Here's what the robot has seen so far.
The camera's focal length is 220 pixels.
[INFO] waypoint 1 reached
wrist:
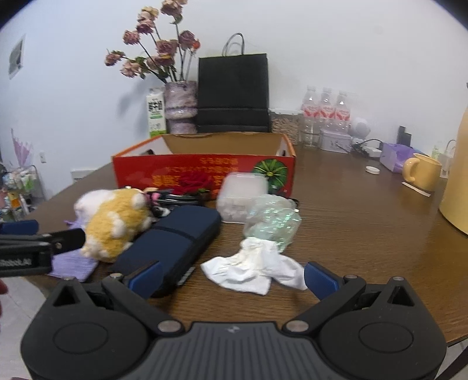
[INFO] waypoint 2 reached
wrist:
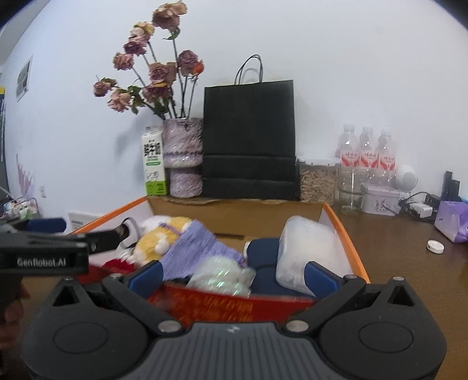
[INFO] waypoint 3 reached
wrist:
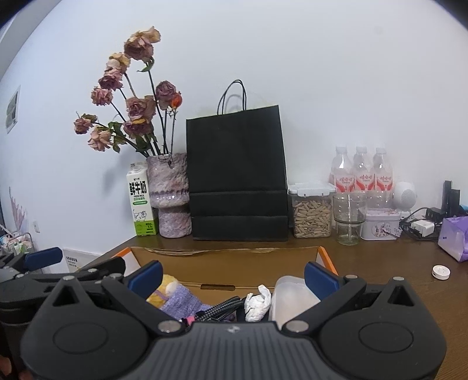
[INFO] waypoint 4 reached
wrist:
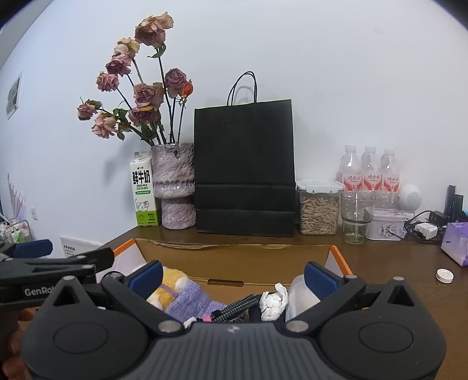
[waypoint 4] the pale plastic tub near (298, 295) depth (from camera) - 0.19m
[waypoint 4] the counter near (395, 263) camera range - 0.33m
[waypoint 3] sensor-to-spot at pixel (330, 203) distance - 0.48m
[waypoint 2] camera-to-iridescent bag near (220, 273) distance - 0.19m
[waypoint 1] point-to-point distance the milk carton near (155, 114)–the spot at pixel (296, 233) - 0.76m
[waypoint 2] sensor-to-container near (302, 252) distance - 0.19m
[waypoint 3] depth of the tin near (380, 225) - 0.43m
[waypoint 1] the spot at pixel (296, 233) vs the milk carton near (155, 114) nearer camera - The spot at pixel (296, 233)
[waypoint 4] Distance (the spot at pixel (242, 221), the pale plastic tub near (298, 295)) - 0.35m
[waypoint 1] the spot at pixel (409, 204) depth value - 0.33m
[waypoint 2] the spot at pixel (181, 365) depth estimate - 0.04m
